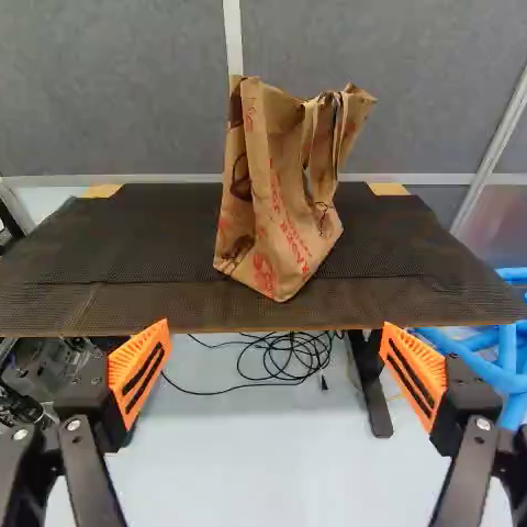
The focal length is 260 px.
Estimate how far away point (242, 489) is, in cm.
79.2
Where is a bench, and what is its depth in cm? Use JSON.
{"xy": [102, 264], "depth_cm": 58.0}
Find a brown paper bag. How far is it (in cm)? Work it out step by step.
Pixel: (272, 220)
Opposite edges: (282, 301), (302, 100)
Span in pixels = √((302 - 282)² + (301 - 100)²) = 202 px
True span ≈ 31.4 cm
Depth = focal length × true span / span in pixels = 260 × 31.4 / 202 = 40.4 cm
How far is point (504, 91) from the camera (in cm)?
83.9
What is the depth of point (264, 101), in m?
0.308
